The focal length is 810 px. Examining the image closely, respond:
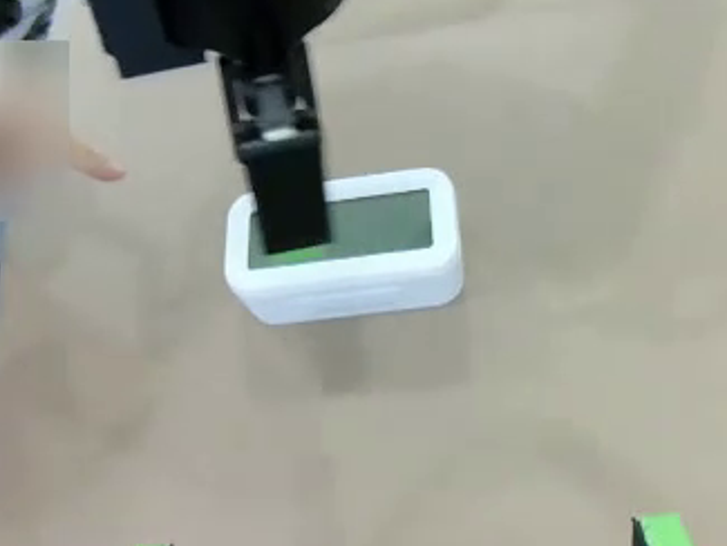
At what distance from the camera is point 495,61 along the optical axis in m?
0.56

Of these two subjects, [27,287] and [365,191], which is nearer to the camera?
[365,191]

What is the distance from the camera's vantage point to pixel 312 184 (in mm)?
287

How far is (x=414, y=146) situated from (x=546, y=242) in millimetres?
114

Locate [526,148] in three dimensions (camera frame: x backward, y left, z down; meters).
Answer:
(-0.524, -0.107, -0.082)

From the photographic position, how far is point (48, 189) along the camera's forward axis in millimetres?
591

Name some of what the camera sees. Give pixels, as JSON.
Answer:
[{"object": "clock", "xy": [347, 242]}]

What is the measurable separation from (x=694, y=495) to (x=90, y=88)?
0.54m

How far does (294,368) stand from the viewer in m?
0.48

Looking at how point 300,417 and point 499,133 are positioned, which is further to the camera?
point 499,133

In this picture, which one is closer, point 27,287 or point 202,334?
point 202,334

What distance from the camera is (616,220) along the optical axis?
19.21 inches

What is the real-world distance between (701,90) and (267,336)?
33.7cm

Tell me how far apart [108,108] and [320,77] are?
173 mm

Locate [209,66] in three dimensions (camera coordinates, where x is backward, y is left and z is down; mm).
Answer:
(-614, 121, -162)

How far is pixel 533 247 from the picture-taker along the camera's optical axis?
490 mm

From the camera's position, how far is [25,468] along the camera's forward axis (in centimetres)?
48.8

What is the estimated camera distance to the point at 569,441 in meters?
0.43
